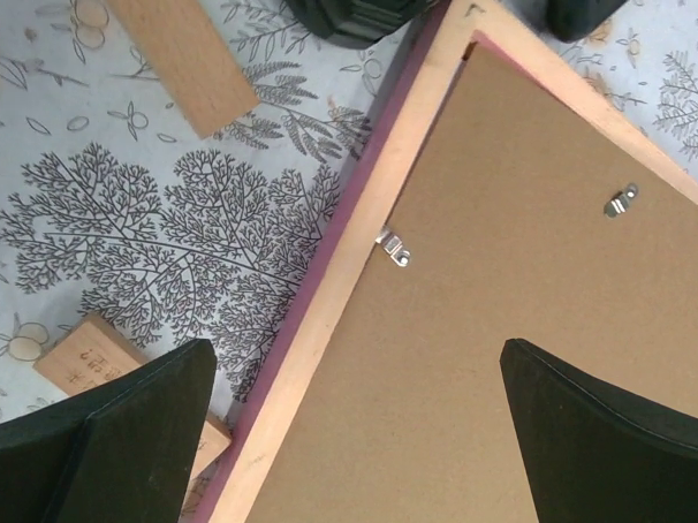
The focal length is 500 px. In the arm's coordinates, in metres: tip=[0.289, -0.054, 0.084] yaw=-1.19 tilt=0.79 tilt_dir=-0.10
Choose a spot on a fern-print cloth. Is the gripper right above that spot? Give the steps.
Fern-print cloth: pixel (65, 210)
Where the gripper would land: (297, 299)
Offset right in the picture ≈ -0.082 m
Offset up in the picture ≈ 0.037 m
Picture right, in the arm's axes = (cos(yaw), sin(yaw)) = (cos(-1.19), sin(-1.19)) = (0.372, -0.928)
Picture up, in the arm's axes = (-sin(yaw), cos(yaw)) = (0.928, 0.372)
Move = offset right × picture right + offset up × picture up = -0.082 × (0.372, -0.928) + 0.037 × (0.928, 0.372) = (0.004, 0.090) m
New position = tip + move = (0.289, -0.054) + (0.004, 0.090) = (0.293, 0.036) m
Length of the move = √(0.004² + 0.090²) = 0.090 m
Lined up (within 0.02 m)? 0.090 ≥ 0.02, so no
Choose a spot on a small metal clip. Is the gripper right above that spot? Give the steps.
Small metal clip: pixel (617, 204)
Where the gripper would land: (297, 299)
Offset right in the picture ≈ 0.181 m
Offset up in the picture ≈ 0.036 m
Picture right, in the arm's axes = (cos(yaw), sin(yaw)) = (cos(-1.19), sin(-1.19)) = (0.372, -0.928)
Picture up, in the arm's axes = (-sin(yaw), cos(yaw)) = (0.928, 0.372)
Move = offset right × picture right + offset up × picture up = 0.181 × (0.372, -0.928) + 0.036 × (0.928, 0.372) = (0.101, -0.155) m
New position = tip + move = (0.289, -0.054) + (0.101, -0.155) = (0.390, -0.209) m
Length of the move = √(0.101² + (-0.155)²) = 0.185 m
Lined up (within 0.02 m)? 0.185 ≥ 0.02, so no
